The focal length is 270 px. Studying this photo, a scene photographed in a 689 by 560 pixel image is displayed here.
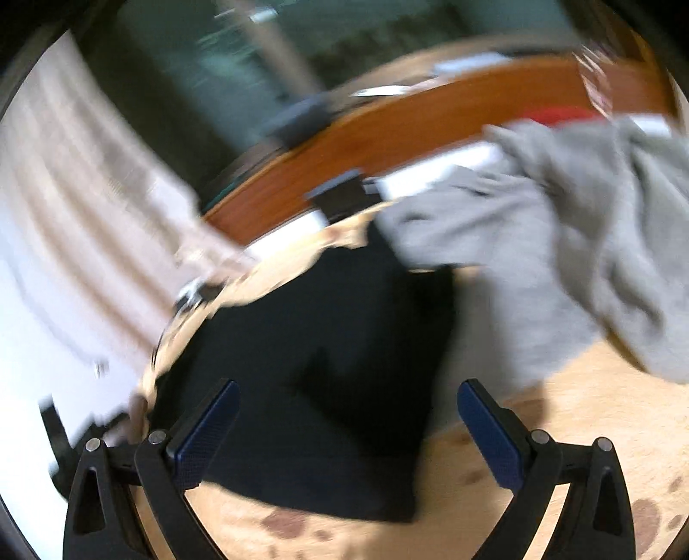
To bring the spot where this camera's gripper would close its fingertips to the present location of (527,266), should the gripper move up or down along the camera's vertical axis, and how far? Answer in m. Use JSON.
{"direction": "up", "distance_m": 0.067}

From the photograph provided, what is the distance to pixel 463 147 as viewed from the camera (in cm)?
33.6

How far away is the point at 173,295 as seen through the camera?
71.6 cm

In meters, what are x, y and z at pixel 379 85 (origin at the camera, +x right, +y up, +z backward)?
(0.054, 0.386, -0.348)

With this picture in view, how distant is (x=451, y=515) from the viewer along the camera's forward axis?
102mm

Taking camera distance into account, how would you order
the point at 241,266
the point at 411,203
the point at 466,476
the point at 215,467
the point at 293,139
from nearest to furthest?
the point at 466,476
the point at 215,467
the point at 411,203
the point at 293,139
the point at 241,266

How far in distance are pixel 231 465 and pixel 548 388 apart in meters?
0.25

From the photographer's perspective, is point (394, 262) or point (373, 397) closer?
point (373, 397)

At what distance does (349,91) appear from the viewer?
0.37 m

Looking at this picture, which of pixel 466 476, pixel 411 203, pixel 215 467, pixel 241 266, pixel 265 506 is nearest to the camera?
pixel 466 476

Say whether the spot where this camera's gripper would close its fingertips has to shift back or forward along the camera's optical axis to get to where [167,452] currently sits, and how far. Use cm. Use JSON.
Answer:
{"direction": "back", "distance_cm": 7.2}

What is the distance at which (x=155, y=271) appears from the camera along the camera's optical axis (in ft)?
2.14

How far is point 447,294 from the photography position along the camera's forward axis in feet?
0.64

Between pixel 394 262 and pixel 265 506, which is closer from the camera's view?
pixel 265 506

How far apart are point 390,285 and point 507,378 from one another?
0.404 ft

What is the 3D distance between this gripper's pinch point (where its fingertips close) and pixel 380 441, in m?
0.06

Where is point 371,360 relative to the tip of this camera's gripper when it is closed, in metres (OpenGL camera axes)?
(0.015, -0.005, -0.059)

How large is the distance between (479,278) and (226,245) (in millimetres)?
500

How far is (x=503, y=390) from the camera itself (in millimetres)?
137

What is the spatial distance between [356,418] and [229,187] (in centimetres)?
56.5

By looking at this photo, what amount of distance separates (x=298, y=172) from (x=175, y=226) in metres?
0.32

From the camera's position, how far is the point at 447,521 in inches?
3.97

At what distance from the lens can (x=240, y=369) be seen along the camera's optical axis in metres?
0.26

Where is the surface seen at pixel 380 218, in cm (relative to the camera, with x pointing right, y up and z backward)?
(3.5, 9.5, -28.4)

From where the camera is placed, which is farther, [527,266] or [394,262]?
[394,262]

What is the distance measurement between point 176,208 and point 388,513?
64.8 centimetres

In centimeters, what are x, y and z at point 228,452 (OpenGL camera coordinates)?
(-11.0, -13.7, -19.7)
